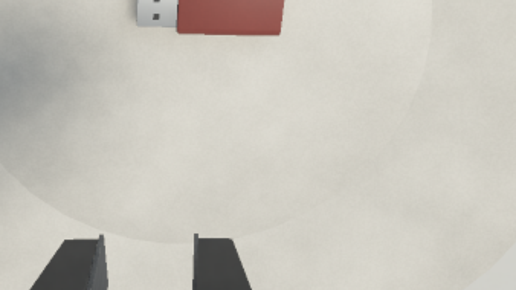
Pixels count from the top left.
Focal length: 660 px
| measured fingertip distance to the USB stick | 100 mm |
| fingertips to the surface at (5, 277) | 139 mm |
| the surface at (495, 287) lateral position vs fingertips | right: 124 mm |
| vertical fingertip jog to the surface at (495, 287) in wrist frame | down: 119 mm |
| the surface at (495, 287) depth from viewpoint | 266 mm |
